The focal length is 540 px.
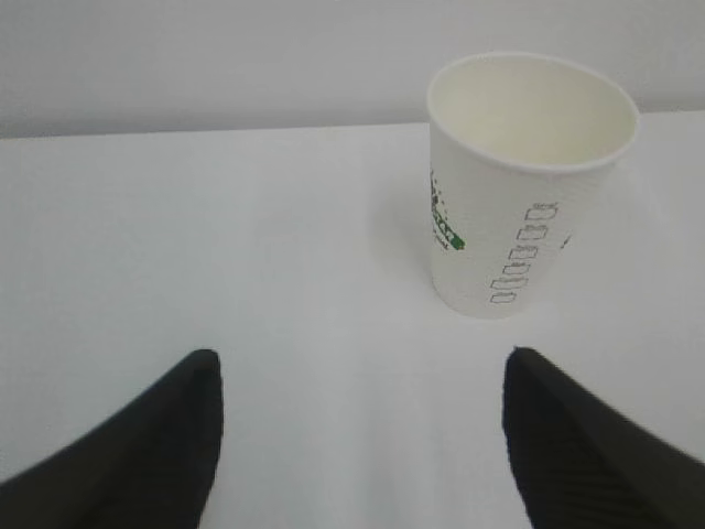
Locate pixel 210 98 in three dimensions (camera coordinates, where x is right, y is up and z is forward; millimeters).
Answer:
(-109, 114, 419)

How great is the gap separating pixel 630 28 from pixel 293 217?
0.286 m

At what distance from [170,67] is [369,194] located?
0.578 feet

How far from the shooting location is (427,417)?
254mm

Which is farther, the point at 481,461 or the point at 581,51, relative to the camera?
the point at 581,51

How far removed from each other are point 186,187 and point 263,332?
0.135 metres

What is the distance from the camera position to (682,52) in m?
0.420

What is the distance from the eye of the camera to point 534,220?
22.2 cm

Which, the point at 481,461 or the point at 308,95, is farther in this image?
the point at 308,95

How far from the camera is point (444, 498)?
229 millimetres

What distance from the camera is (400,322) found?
292 mm

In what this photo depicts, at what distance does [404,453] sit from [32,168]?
1.056ft

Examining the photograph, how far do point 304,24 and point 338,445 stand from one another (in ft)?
0.921

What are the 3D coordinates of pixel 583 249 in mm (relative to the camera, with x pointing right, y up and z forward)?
(139, -2, 328)

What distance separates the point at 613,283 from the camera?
12.19 inches

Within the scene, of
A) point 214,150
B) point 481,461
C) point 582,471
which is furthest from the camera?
point 214,150

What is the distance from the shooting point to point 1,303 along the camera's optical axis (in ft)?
0.981

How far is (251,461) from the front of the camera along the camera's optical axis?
0.239 meters

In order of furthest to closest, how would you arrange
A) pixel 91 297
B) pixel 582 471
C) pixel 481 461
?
pixel 91 297 > pixel 481 461 > pixel 582 471

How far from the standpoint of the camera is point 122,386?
0.264 meters

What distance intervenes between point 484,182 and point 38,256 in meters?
0.265

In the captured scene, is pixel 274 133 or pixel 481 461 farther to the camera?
pixel 274 133

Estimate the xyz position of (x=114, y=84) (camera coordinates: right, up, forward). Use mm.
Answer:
(-176, 120, 404)
